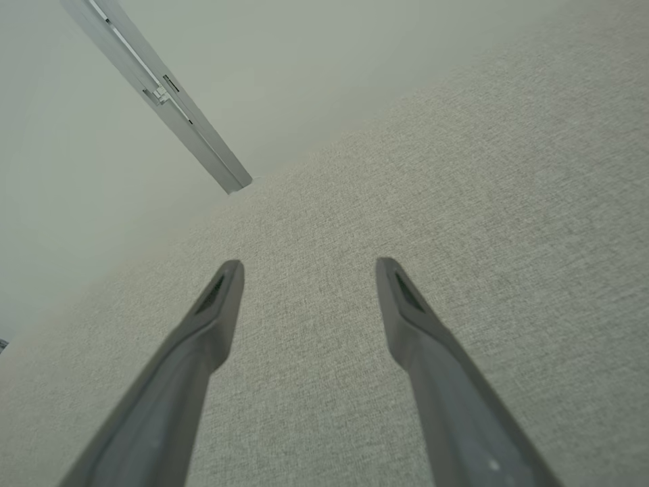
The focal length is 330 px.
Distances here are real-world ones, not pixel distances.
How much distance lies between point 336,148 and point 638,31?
25.8 centimetres

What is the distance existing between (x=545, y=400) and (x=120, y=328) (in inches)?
13.64

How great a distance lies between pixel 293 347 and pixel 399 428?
7.7 cm

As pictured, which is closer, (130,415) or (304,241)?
(130,415)

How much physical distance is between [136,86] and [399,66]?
0.494 m

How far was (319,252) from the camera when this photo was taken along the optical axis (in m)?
0.251

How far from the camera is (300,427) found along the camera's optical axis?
0.568ft

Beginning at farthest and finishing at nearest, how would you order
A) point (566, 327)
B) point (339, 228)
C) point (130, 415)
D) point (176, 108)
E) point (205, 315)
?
point (176, 108), point (339, 228), point (566, 327), point (205, 315), point (130, 415)

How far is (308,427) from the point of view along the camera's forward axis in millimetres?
172

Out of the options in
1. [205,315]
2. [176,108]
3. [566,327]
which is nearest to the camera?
[205,315]

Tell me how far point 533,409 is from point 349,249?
13.6 centimetres

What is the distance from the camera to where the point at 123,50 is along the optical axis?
0.551m

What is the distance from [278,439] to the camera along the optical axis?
0.174m

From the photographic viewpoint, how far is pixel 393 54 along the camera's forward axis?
0.619 m

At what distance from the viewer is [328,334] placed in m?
0.201

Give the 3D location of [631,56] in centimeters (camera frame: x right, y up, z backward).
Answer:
(21.9, 13.3, -24.3)

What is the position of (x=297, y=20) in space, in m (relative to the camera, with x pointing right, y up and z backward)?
(-0.047, 0.383, -0.565)

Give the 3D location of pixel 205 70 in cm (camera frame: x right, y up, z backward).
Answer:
(-21.8, 31.8, -59.1)

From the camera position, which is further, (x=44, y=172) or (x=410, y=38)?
(x=44, y=172)

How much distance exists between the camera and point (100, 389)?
270mm

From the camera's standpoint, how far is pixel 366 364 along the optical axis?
7.06 inches

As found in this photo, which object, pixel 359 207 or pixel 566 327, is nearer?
pixel 566 327

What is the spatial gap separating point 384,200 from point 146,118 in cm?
58.5
